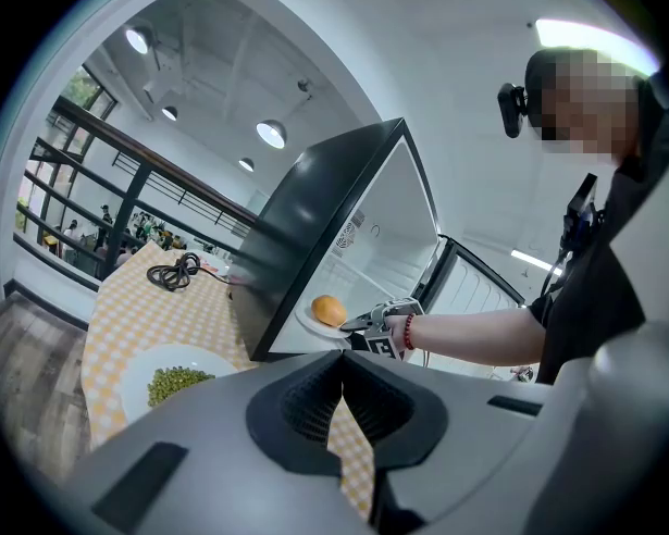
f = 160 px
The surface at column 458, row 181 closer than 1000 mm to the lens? No
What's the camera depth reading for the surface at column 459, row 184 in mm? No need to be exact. Around 2237 mm
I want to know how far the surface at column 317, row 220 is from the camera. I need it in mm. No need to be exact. Around 238 mm
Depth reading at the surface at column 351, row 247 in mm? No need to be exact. Around 551 mm
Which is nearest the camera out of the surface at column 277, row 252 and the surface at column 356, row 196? The surface at column 356, row 196
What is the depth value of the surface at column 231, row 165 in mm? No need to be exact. Around 3957 mm
